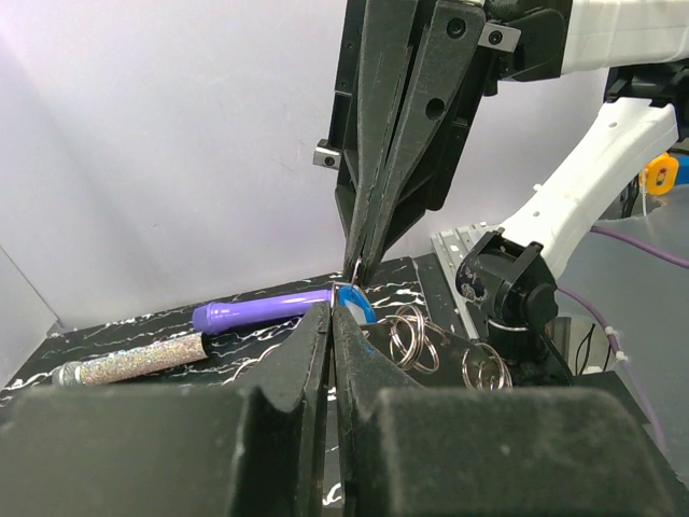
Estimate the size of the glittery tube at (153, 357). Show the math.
Real span ≈ 19.1 cm
Endpoints: (74, 377), (202, 345)
Span in pixels = sqrt((202 - 74)^2 + (377 - 345)^2) = 132 px
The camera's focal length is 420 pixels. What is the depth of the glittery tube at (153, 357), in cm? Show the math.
Depth = focal length * real span / span in pixels = 420 * 19.1 / 132 = 60.8 cm
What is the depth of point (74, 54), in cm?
55.8
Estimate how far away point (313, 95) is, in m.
0.587
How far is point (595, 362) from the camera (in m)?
0.452
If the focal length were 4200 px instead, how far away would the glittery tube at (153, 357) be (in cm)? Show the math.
Depth = focal length * real span / span in pixels = 4200 * 19.1 / 132 = 607.7 cm
